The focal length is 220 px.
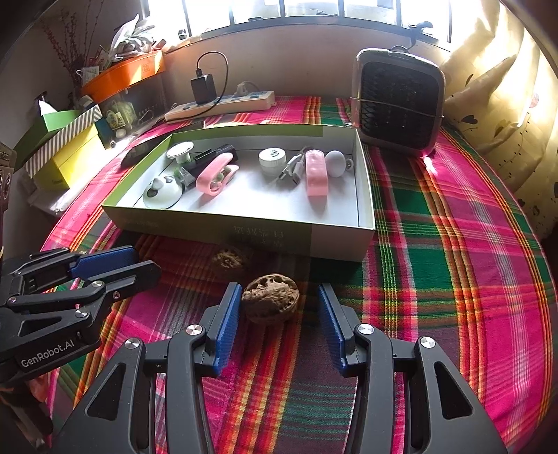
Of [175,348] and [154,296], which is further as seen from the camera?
[154,296]

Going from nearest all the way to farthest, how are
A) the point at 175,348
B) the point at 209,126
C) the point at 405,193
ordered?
1. the point at 175,348
2. the point at 405,193
3. the point at 209,126

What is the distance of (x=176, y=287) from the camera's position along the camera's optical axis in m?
0.141

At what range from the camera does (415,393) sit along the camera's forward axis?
48 millimetres

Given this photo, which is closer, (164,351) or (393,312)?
(164,351)

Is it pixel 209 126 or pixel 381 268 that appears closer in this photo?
pixel 381 268

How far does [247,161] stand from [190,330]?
19.8cm

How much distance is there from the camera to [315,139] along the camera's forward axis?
0.221 meters

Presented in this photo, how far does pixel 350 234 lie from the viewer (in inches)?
4.71

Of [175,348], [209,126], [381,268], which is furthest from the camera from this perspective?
[209,126]

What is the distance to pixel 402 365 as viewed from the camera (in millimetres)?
60

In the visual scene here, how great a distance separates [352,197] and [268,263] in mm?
94

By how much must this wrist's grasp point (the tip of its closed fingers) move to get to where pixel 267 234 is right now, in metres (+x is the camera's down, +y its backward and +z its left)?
(-0.036, -0.006, 0.007)

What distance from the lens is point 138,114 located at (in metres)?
0.442

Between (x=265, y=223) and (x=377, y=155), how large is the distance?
189 millimetres

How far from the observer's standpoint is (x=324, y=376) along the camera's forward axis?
0.097 m

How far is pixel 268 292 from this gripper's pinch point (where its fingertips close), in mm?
25

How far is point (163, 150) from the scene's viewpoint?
23.8cm

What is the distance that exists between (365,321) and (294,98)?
1.549 ft

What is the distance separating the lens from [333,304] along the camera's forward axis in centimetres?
9.4

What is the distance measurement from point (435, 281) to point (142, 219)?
23.7 centimetres

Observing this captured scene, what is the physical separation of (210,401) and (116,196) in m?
0.207

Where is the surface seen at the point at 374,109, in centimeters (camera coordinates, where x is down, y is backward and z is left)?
(-14.6, -20.4, -11.4)

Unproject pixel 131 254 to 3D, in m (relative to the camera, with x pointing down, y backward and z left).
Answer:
(0.016, -0.140, 0.115)

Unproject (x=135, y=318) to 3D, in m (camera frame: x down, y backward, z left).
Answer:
(0.062, -0.125, 0.106)

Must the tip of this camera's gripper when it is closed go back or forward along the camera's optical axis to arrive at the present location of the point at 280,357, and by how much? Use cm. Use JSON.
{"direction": "back", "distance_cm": 2.2}

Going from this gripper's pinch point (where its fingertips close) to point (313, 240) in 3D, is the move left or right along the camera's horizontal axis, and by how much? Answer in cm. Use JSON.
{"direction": "right", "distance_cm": 2.1}
